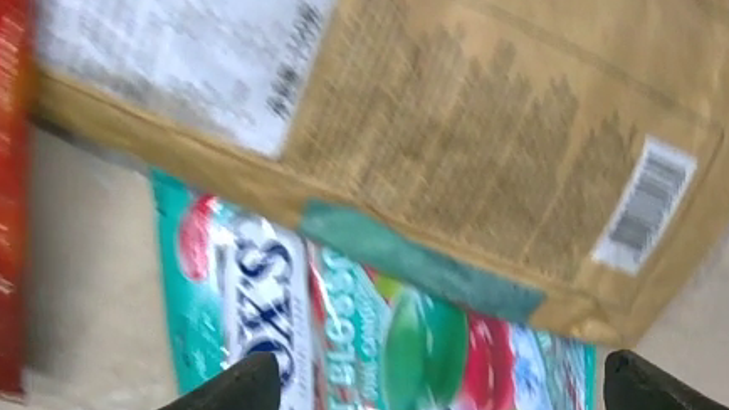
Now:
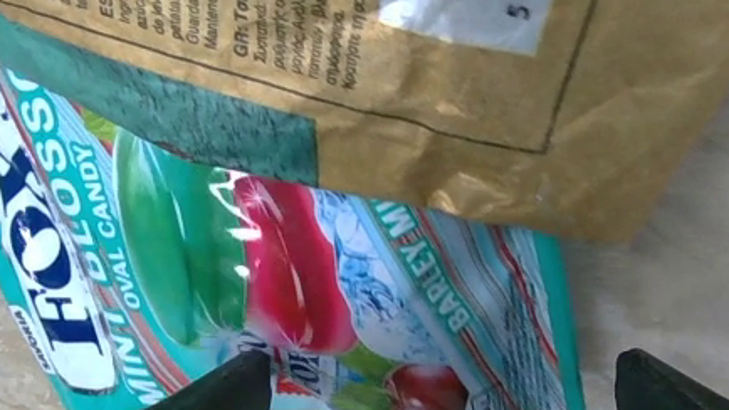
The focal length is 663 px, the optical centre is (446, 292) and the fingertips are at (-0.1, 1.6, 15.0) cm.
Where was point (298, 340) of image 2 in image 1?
out of view
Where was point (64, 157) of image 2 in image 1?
[352, 307]
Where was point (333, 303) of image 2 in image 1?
[508, 387]
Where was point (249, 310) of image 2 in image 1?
[460, 393]
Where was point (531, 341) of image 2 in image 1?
out of view
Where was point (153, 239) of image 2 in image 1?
[405, 354]
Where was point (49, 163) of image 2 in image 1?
[338, 310]
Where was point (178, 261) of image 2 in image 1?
[419, 367]
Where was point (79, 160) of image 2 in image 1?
[364, 309]
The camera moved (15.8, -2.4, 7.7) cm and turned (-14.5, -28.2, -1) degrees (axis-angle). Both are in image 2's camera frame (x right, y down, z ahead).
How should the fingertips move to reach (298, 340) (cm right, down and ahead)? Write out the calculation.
Match in image 1: out of view, so can't triangulate
Depth by eye ≈ 13.5 cm
Right of the camera = (x - centre x) × depth / focal length = (298 - 446) × 13.5 / 663 = -3.0 cm
Down from the camera = (y - centre y) × depth / focal length = (340 - 292) × 13.5 / 663 = 1.0 cm
From the fingertips = (right, down, depth) - fingertips = (-3.0, 1.0, 13.5) - (-0.1, 1.6, 15.0) = (-2.9, -0.6, -1.5) cm
If I closed now, would that point be between the fingertips? maybe
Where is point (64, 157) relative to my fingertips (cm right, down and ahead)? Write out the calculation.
Match in image 1: (352, 307)
Lens distortion: small
Without the rotation = (352, 307) rotated by (14.5, 28.2, 1) degrees = (694, 130)
Shift in x = 694 - 64 = 630 px
Pixels from centre = 694 - 446 = 248 px
Depth = (focal length × move right - pixels from centre × move ahead) / shift = (663 × 15.8 - 248 × 7.7) / 630 = (10475.4 - 1909.6) / 630 = 8565.8 / 630 = 13.6 cm
Right of the camera = (x - centre x) × depth / focal length = (64 - 446) × 13.6 / 663 = -7.8 cm
Down from the camera = (y - centre y) × depth / focal length = (157 - 292) × 13.6 / 663 = -2.8 cm
From the fingertips = (right, down, depth) - fingertips = (-7.8, -2.8, 13.6) - (-0.1, 1.6, 15.0) = (-7.7, -4.4, -1.4) cm
If I closed now, would that point be between the fingertips? no
